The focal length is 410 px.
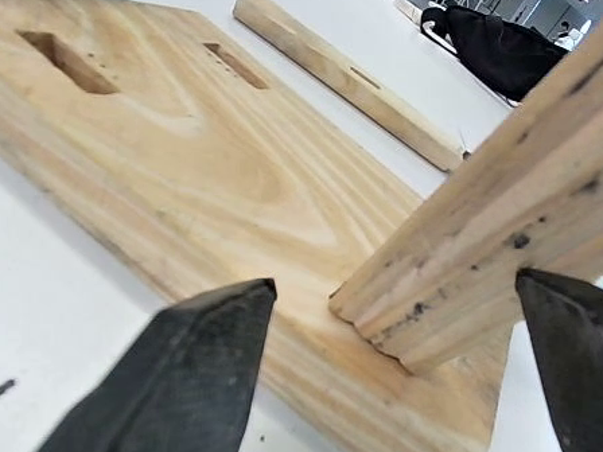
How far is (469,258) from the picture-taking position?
0.310 ft

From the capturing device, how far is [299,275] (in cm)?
13.6

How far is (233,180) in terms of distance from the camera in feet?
0.519

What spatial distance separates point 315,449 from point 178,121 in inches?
5.03

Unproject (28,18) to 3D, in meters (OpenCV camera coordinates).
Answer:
(-0.097, -0.074, 0.175)

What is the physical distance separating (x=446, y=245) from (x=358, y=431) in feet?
0.203

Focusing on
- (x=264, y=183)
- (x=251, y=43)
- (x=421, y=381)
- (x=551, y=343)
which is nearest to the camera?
(x=551, y=343)

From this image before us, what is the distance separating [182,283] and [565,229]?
0.348 ft

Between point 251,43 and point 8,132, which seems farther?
point 251,43

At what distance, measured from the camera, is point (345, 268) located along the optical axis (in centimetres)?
15.0

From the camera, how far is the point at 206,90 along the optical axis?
20.1 cm

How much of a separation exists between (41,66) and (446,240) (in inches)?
5.69

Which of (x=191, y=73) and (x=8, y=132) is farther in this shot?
(x=191, y=73)

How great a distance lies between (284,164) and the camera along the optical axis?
18.6cm

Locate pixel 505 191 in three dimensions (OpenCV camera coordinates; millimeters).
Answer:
(46, -8, 88)

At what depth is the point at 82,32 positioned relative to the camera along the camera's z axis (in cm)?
18.5

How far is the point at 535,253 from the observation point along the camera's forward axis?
3.38 inches

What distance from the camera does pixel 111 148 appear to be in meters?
0.140

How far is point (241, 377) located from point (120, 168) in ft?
0.268

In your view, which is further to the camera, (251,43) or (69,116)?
(251,43)

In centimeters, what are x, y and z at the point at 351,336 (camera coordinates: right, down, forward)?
(1.5, 3.4, 12.3)

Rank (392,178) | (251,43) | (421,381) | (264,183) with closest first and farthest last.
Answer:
(421,381)
(264,183)
(392,178)
(251,43)

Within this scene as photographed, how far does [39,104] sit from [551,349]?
0.156m
